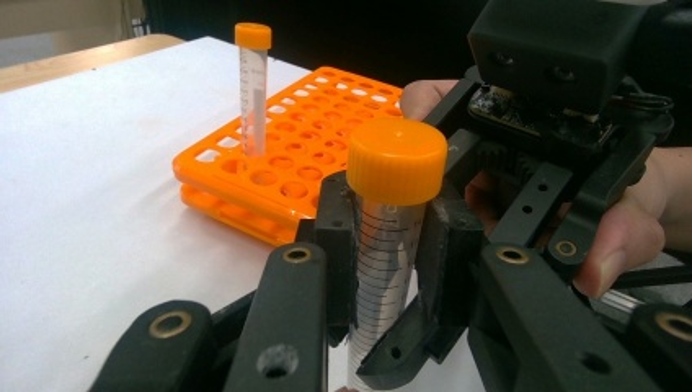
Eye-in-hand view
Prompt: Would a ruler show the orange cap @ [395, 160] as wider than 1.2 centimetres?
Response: Yes

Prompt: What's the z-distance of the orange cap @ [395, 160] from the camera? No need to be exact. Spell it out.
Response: Eight centimetres

